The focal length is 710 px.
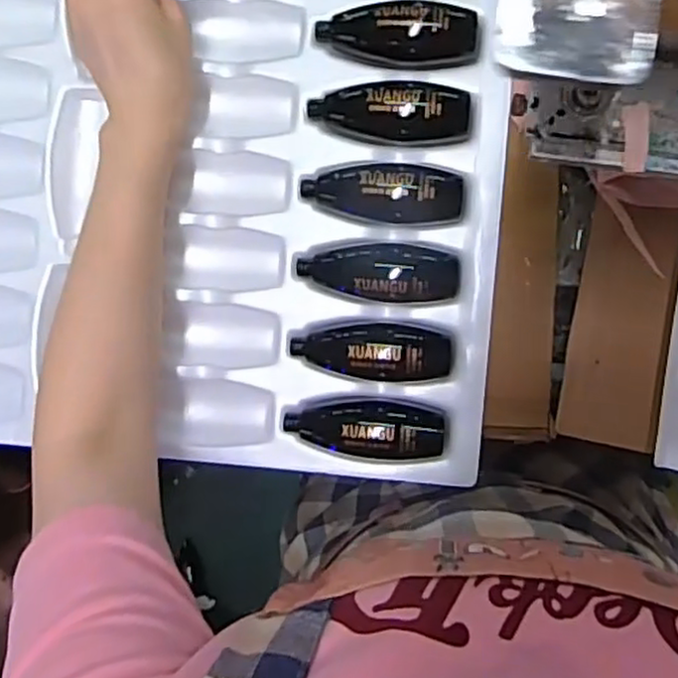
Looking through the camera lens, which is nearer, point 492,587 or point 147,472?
point 492,587

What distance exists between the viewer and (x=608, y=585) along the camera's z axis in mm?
307

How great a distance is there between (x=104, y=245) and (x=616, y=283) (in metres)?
0.32

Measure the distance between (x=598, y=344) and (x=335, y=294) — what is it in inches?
6.94

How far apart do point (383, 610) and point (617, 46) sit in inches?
9.22

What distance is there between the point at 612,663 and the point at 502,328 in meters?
0.23

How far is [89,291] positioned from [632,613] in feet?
1.07

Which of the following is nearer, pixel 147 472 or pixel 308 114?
pixel 147 472

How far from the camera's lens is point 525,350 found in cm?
46.9

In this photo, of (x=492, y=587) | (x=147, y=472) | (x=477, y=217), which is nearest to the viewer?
(x=492, y=587)

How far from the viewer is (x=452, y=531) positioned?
1.330 ft

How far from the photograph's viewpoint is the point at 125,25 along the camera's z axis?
1.356ft

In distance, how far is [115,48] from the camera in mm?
421

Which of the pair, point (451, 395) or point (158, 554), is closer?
point (158, 554)

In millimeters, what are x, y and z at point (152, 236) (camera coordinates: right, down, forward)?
(-113, -62, 435)

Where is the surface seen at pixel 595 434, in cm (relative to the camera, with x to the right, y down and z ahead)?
(16.7, 6.2, 45.3)

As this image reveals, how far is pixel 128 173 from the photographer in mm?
426

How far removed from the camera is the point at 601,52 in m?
0.15

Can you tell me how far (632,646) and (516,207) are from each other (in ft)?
0.89

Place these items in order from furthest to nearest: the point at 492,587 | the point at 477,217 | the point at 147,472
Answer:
the point at 477,217, the point at 147,472, the point at 492,587

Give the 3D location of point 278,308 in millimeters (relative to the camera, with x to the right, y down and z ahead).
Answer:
(-40, -20, 469)

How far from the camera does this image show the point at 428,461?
457 millimetres

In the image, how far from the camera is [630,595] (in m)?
0.30
